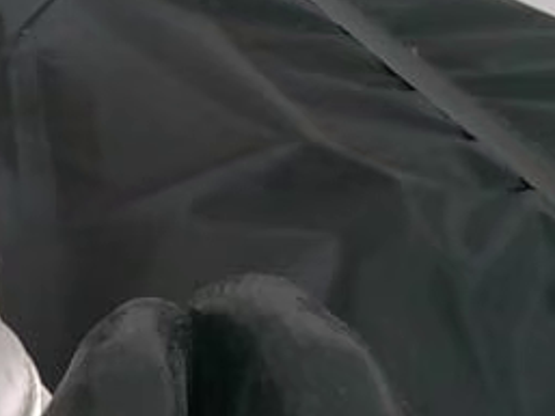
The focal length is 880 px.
Input: What's the camera's distance to the spot at pixel [325, 76]? Roughly is fine.
Output: 33 centimetres
Input: How far does the camera sit from the spot at pixel [238, 251]? Roughly is fine.
Output: 22 centimetres
Input: Let me know the depth of the spot at pixel [156, 412]. Roughly is fine.
Output: 7 centimetres
Input: farther from camera: the spot at pixel [104, 378] or the spot at pixel [322, 76]?
Output: The spot at pixel [322, 76]
Input: Need the closer of the spot at pixel [35, 108] and the spot at pixel [255, 287] to the camera.
Output: The spot at pixel [255, 287]
Input: Please give distance of the spot at pixel [238, 251] from the spot at pixel [255, 287]. Roughly is fine.
Output: 13 centimetres
Input: How far would I have to move to get from the spot at pixel [156, 412] to the spot at pixel [35, 108] in a straight line? Roughly is fine.
Output: 22 centimetres
Input: Distance from the spot at pixel [325, 76] to the spot at pixel [104, 378]? Roughly is fine.
Output: 26 centimetres
